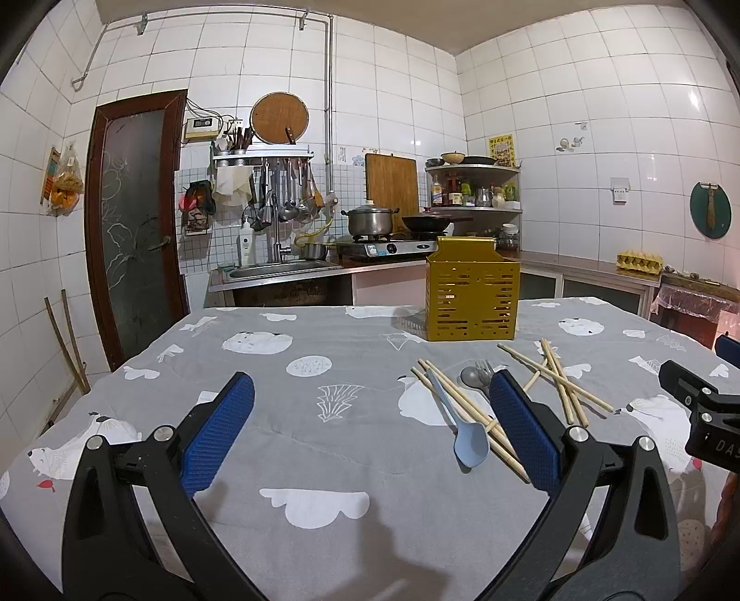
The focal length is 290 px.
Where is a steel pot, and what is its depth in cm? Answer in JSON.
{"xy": [368, 220], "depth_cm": 147.8}
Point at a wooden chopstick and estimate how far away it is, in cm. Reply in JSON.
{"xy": [543, 341], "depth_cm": 39.8}
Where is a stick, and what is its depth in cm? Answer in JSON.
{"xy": [514, 353], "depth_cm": 37.1}
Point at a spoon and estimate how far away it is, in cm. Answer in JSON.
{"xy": [471, 441], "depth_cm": 21.3}
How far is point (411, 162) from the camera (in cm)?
196.1
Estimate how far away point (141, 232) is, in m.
1.201
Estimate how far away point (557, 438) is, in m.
0.060
